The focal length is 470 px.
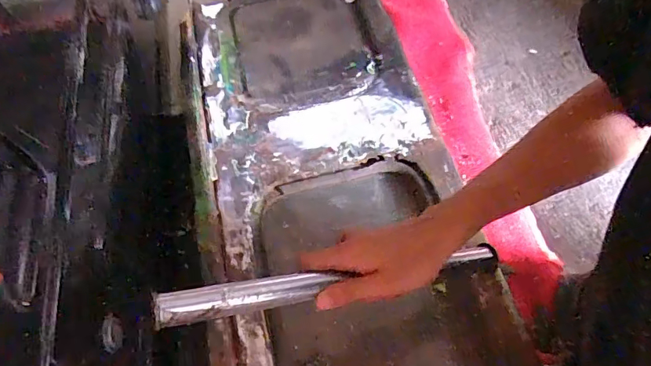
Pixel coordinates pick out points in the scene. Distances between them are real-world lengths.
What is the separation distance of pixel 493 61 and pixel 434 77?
972 mm

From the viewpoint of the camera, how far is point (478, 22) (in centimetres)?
201.4

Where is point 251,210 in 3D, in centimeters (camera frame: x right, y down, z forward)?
(-10.7, 3.9, 68.5)

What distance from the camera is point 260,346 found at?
580 mm

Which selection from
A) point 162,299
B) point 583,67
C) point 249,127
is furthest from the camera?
point 583,67

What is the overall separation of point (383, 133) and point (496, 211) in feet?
1.066

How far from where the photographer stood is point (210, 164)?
2.377 feet

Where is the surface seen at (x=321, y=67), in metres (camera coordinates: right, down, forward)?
(-0.008, -0.202, 0.827)

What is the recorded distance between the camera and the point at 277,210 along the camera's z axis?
693mm

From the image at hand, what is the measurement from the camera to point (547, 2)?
2.013m

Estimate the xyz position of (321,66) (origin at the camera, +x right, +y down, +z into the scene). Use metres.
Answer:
(-0.006, -0.203, 0.827)

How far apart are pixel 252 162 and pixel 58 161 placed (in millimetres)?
288

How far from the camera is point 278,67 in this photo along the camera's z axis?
83.8 cm

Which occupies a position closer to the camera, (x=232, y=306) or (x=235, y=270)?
(x=232, y=306)

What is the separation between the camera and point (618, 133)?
1.397 ft

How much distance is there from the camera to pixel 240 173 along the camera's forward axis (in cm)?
71.5

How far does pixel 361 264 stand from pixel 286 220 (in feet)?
0.955

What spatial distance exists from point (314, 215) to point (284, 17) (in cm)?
41.4

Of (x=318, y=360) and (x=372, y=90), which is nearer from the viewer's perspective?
(x=318, y=360)

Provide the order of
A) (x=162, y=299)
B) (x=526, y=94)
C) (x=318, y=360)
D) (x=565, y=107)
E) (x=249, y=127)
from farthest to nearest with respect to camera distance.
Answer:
(x=526, y=94) → (x=249, y=127) → (x=318, y=360) → (x=565, y=107) → (x=162, y=299)

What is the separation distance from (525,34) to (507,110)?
379 mm

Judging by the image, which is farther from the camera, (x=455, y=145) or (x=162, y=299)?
(x=455, y=145)

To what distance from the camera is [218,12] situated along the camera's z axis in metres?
0.910
